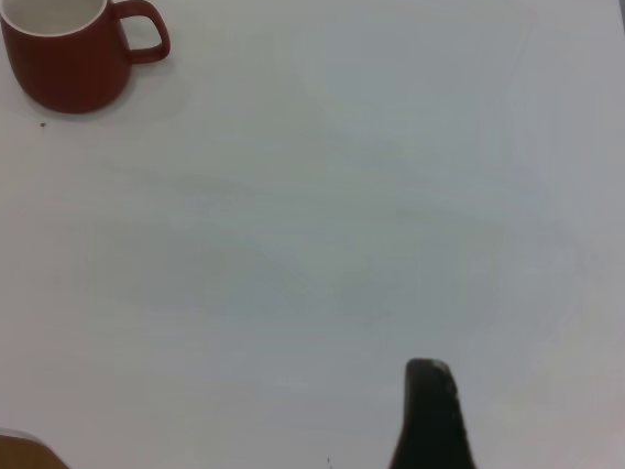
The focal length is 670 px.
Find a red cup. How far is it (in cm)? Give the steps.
Location: (68, 64)
Edges: (17, 80), (111, 0)
Apparent size = sqrt((111 - 17)^2 + (80 - 0)^2) = 123 px
True size ≈ 10.1 cm
Distance = focal length * true size / apparent size = 670 * 10.1 / 123 = 55.0 cm
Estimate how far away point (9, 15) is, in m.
0.505
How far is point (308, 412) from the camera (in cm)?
45.8
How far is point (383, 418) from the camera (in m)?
0.459
